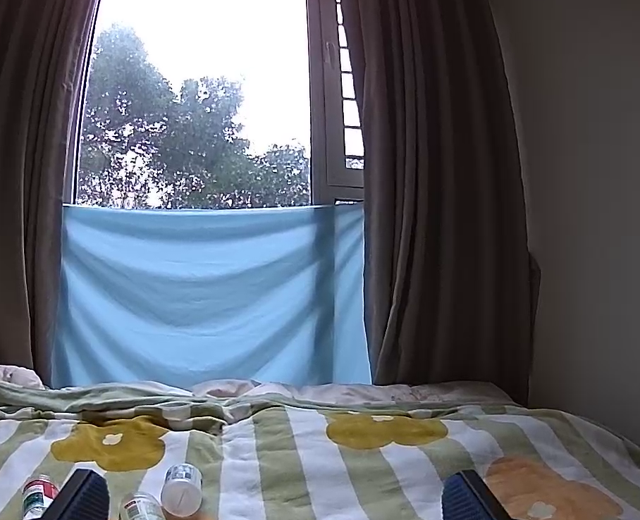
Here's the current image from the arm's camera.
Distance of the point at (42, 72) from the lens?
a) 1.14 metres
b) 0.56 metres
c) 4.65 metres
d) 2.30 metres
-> a
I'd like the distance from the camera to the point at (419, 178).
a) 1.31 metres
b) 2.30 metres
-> a
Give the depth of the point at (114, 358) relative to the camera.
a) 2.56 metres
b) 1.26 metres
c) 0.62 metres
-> b
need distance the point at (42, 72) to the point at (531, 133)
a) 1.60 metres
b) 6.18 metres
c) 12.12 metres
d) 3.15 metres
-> a
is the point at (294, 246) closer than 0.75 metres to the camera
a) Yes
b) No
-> b
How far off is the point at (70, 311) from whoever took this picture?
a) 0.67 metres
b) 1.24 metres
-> b
